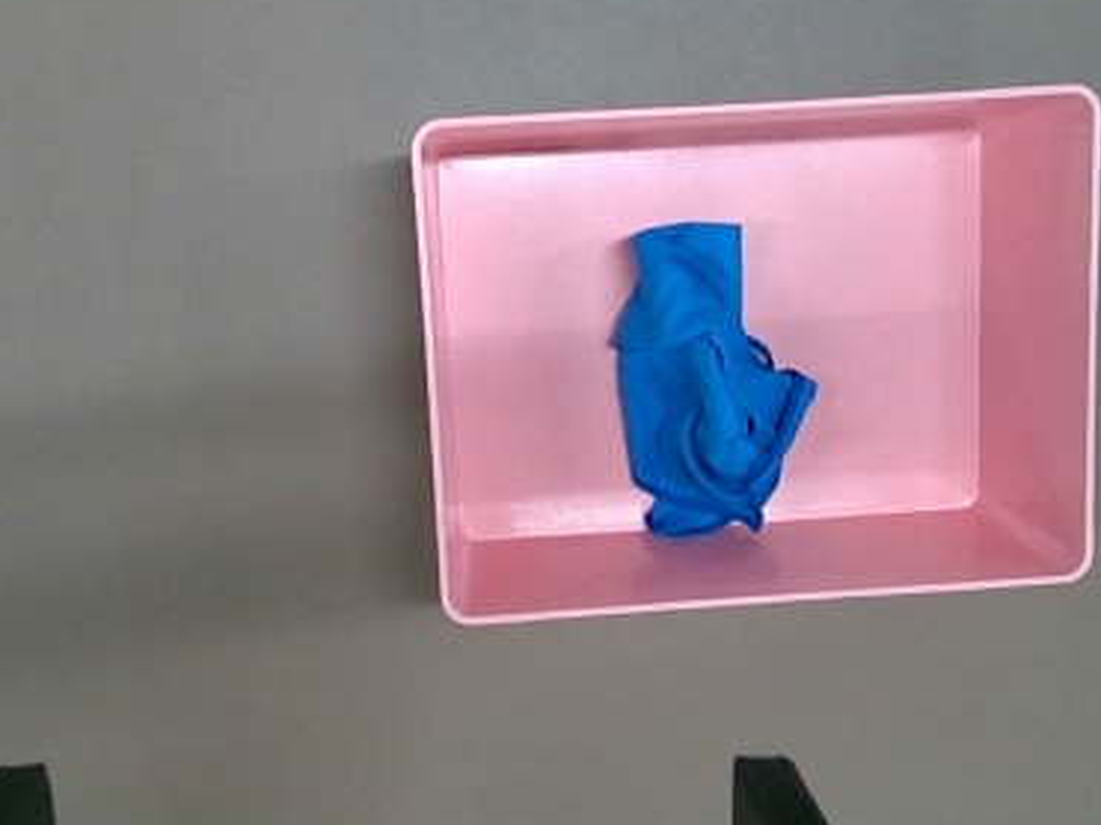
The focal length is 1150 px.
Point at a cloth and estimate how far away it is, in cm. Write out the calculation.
Position in the image: (710, 411)
Endpoints: (700, 224), (733, 519)
Apparent size = √((733 − 700)² + (519 − 224)²) = 297 px
True size ≈ 15.9 cm
Depth = focal length × true size ÷ apparent size = 1150 × 15.9 ÷ 297 = 61.6 cm
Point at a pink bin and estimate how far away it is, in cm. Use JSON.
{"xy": [921, 227], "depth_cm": 62.2}
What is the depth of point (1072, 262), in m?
0.548
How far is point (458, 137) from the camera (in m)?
0.567
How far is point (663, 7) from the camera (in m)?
0.600
